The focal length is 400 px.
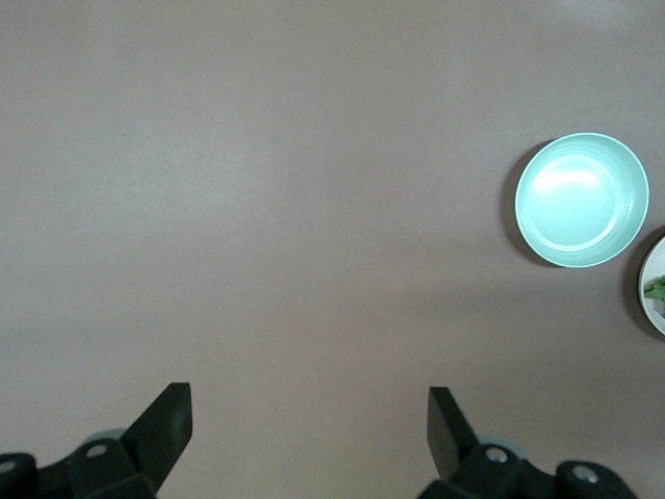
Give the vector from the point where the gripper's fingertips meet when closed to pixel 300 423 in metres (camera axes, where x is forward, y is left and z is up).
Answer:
(0.494, 0.047, -0.216)

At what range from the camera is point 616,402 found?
65.5 cm

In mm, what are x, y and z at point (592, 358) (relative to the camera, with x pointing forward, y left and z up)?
(646, -416, -169)

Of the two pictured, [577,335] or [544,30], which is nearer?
[544,30]

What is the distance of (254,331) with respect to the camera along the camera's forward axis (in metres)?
0.641

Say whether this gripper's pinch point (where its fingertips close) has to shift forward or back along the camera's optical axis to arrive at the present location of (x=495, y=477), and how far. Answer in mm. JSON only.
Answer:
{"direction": "back", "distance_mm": 69}

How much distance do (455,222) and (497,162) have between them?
0.110 m

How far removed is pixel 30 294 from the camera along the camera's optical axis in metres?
0.633

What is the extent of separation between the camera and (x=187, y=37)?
0.589 meters

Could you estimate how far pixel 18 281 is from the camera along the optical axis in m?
0.631

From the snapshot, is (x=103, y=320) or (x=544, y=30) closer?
(x=544, y=30)

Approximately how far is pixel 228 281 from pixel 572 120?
1.905 ft

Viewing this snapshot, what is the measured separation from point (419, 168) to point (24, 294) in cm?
65.1

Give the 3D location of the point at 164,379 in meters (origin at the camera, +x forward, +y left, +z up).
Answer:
(0.650, 0.278, -0.204)

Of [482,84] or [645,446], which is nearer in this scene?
[482,84]

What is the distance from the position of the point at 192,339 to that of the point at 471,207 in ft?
1.590

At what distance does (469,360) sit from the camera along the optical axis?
2.121ft

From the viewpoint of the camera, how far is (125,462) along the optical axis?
101 mm

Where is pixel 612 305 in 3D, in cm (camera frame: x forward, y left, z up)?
(63.6, -44.1, -8.2)

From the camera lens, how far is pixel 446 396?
139 mm

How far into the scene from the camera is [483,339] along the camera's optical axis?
64.2cm

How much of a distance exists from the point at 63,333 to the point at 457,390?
0.642 m

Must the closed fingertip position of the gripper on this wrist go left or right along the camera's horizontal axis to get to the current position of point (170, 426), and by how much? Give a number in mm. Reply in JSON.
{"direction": "left", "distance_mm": 44}

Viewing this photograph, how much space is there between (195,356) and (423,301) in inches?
14.72

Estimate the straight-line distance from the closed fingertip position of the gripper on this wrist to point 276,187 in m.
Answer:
0.486
